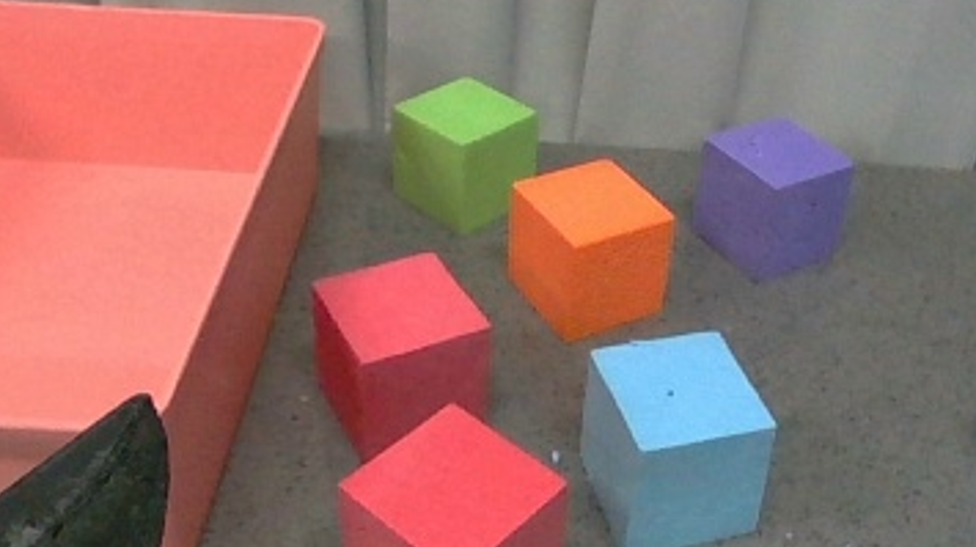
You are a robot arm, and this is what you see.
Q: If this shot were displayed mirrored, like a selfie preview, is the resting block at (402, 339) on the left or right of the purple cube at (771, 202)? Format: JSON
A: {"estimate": "right"}
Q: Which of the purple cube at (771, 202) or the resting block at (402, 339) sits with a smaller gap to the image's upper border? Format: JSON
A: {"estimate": "the purple cube"}
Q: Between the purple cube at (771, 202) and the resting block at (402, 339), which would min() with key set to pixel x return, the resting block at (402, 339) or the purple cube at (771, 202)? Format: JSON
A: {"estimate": "the resting block"}
